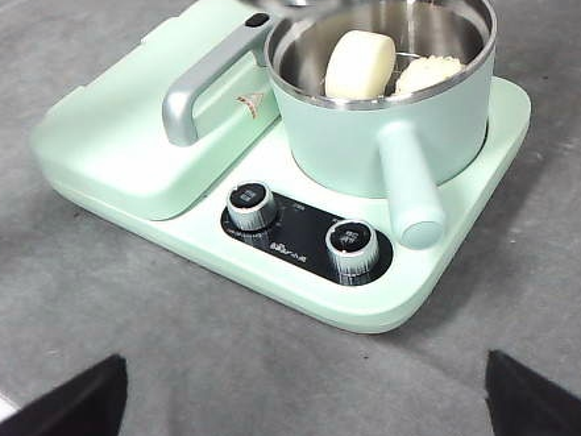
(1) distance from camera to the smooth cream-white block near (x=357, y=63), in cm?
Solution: 42.4 cm
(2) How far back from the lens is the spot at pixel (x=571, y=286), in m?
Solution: 0.406 m
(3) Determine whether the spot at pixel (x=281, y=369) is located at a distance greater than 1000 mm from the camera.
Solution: No
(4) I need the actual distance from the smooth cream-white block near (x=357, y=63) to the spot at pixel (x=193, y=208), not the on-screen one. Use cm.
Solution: 16.1 cm
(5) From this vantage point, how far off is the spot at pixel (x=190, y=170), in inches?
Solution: 17.3 in
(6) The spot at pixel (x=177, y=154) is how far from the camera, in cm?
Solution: 44.5 cm
